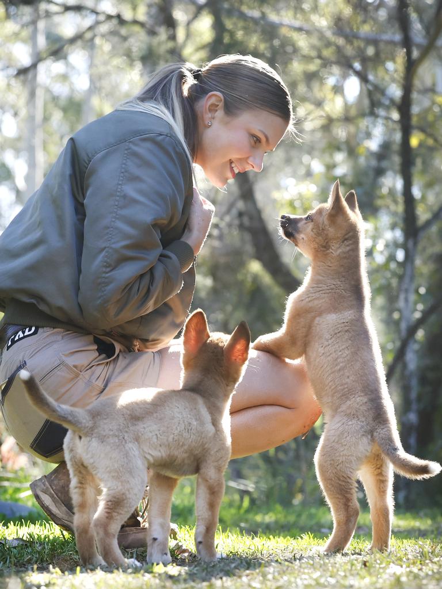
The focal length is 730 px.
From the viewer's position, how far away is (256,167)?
14.0 feet

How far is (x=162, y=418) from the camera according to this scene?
319 centimetres

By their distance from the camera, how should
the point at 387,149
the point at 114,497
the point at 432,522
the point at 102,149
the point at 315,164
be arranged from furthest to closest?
the point at 315,164, the point at 387,149, the point at 432,522, the point at 102,149, the point at 114,497

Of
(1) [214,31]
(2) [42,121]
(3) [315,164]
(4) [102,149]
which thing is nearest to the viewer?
(4) [102,149]

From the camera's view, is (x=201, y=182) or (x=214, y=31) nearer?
(x=201, y=182)

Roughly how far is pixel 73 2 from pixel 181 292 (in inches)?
652

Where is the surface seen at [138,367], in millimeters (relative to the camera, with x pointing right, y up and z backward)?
(-434, -383, -3857)

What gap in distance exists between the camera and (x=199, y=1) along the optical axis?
40.4 ft

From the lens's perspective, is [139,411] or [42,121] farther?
[42,121]

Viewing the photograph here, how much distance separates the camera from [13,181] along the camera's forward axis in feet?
104

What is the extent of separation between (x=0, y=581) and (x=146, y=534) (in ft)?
3.71

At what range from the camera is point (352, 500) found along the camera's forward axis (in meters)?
3.81

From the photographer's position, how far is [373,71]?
11641 millimetres

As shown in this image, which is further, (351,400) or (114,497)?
(351,400)

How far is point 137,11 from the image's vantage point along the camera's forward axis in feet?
38.2

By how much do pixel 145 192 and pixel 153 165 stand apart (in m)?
0.16

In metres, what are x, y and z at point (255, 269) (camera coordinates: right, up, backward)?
(0.53, 0.38, -11.23)

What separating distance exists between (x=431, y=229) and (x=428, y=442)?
341 centimetres

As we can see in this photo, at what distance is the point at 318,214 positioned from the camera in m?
5.12

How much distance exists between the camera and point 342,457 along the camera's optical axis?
12.5 ft

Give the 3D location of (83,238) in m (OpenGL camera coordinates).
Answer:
(-0.69, 0.28, -3.66)

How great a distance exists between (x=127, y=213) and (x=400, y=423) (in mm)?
7476

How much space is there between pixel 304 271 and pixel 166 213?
38.7 feet
